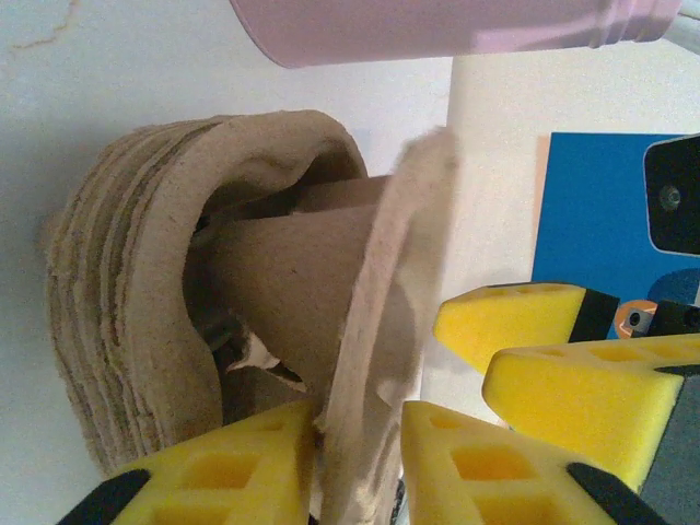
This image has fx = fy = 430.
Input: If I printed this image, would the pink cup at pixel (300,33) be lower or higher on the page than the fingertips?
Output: Higher
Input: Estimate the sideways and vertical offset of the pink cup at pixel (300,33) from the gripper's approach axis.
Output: Left: 23 millimetres; up: 81 millimetres
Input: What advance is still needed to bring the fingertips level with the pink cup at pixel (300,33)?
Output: Approximately 130 millimetres
